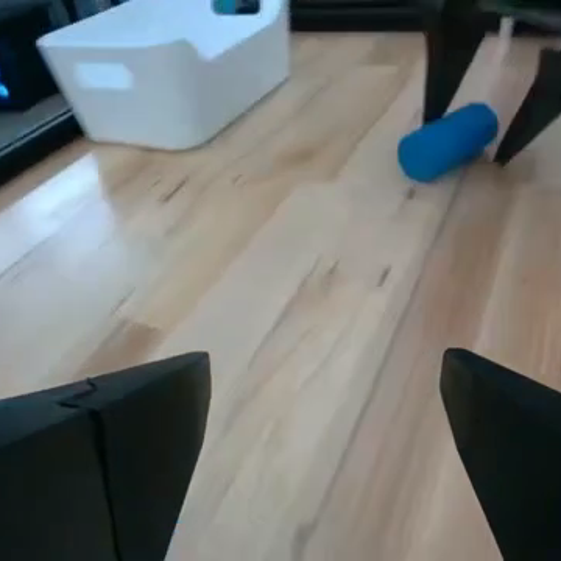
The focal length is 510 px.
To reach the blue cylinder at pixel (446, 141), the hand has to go right.
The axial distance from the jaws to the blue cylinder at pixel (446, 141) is 9 inches.
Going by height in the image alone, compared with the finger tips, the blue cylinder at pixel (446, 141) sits higher.
